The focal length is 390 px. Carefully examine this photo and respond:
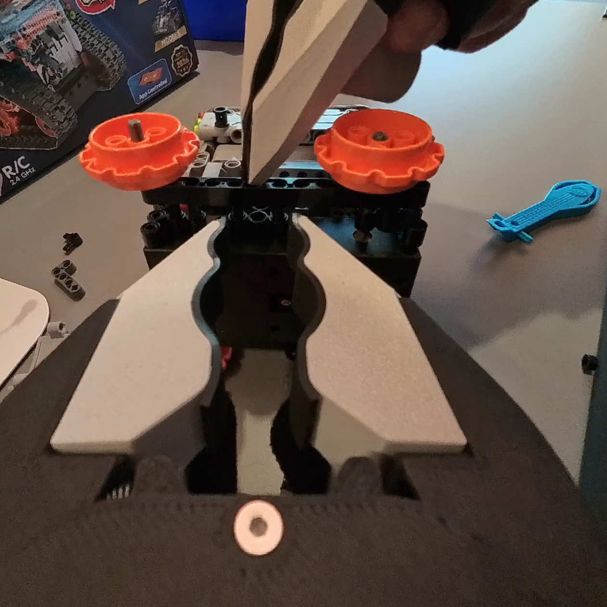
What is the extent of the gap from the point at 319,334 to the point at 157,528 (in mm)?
46

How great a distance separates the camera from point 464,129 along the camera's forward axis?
33.3cm

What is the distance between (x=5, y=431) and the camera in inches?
2.45

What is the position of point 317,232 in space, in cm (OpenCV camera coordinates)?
(0.4, -2.3, 11.7)

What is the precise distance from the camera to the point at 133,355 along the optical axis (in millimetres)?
77

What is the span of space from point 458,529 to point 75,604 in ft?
0.151

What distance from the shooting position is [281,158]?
12.7 centimetres

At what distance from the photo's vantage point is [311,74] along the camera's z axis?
0.356 ft

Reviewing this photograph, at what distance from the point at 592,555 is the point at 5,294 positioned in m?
0.307

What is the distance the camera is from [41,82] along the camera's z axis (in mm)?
279

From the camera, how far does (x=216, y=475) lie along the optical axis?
192 millimetres

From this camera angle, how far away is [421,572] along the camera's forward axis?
0.051 metres

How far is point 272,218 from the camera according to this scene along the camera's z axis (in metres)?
0.142

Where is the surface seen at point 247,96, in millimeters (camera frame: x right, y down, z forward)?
(-19, -71, 123)

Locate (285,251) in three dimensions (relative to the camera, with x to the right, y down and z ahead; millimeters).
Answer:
(-8, -20, 142)
